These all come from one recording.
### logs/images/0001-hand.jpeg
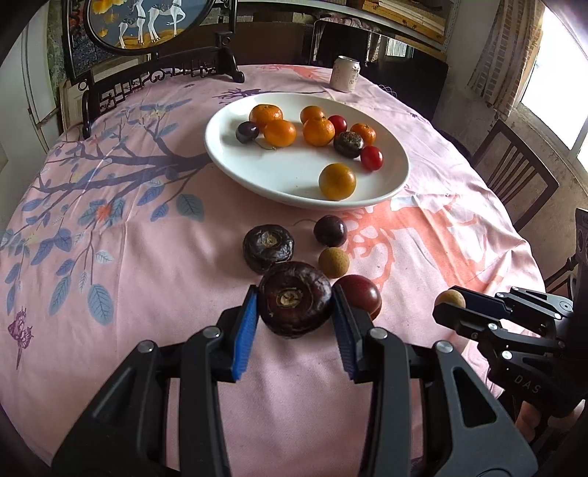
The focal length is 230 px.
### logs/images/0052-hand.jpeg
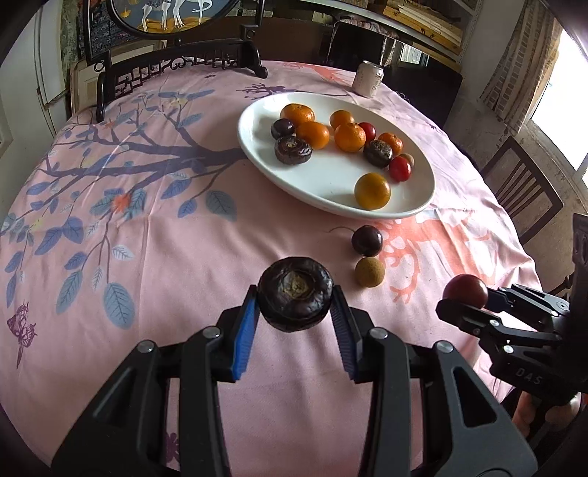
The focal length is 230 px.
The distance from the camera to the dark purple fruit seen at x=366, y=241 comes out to 178 millimeters.
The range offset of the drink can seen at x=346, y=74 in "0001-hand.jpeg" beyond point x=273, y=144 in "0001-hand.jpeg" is 172 millimeters.
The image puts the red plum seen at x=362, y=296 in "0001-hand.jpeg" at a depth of 139 millimeters.
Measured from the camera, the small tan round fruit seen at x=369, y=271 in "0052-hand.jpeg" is 168 millimeters away.
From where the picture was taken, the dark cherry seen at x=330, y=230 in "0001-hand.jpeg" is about 179 millimeters away.
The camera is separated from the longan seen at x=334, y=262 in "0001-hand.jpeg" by 169 millimeters.
